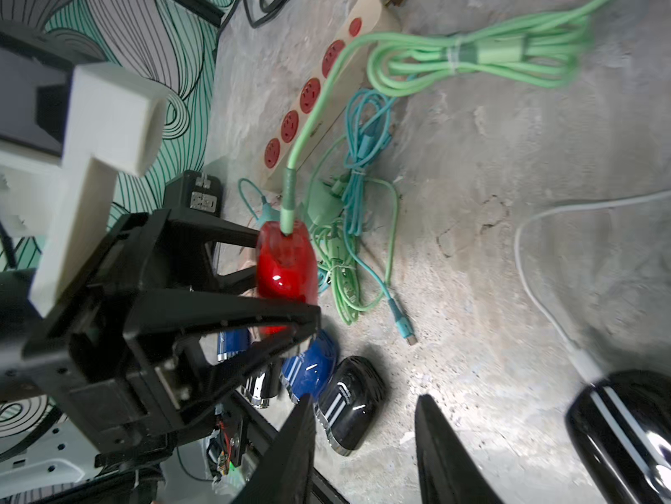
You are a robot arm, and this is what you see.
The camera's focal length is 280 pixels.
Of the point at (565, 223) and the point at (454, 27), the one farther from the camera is the point at (454, 27).
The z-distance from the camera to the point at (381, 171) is 270 mm.
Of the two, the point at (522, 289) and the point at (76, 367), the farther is the point at (522, 289).
